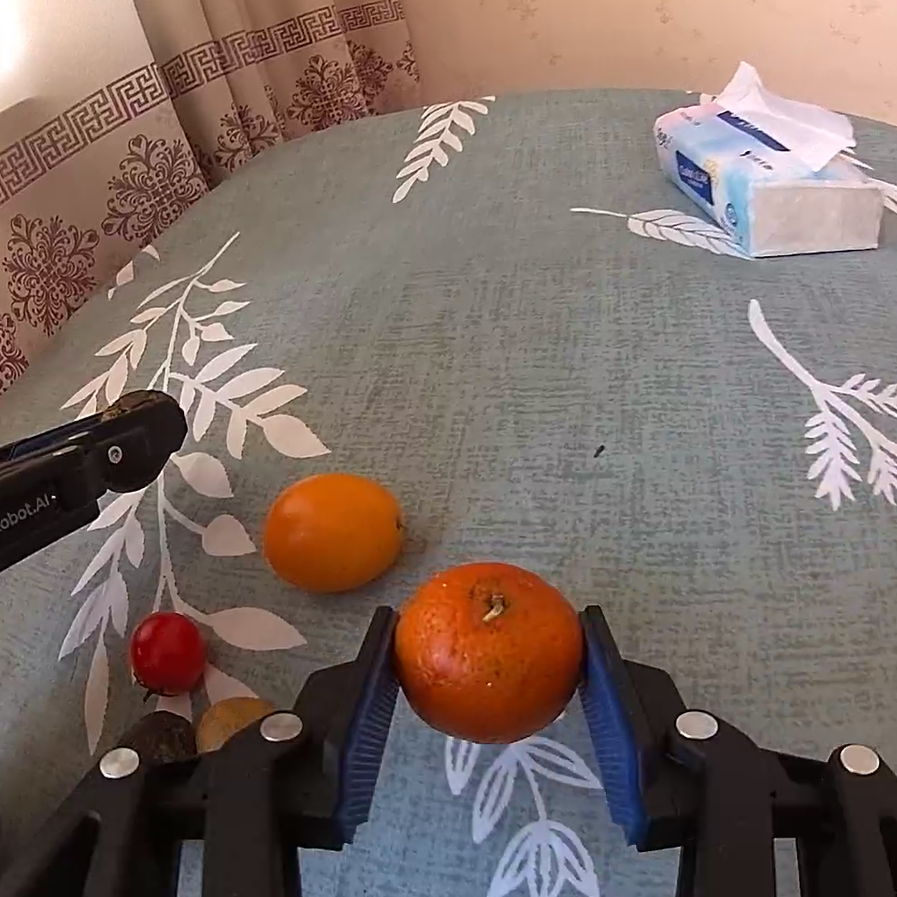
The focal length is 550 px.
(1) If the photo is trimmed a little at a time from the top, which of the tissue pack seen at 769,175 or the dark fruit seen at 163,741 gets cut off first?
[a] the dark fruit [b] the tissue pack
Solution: b
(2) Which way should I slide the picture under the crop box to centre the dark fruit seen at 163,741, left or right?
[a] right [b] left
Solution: a
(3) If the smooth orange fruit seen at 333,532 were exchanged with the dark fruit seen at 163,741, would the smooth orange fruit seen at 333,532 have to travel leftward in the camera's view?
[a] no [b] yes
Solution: b
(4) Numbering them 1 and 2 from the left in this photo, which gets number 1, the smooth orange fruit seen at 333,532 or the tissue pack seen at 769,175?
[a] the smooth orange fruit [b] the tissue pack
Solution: a
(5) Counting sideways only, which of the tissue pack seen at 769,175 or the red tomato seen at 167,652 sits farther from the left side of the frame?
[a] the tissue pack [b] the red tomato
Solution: a
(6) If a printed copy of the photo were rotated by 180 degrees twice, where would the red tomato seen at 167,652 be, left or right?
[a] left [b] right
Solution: a
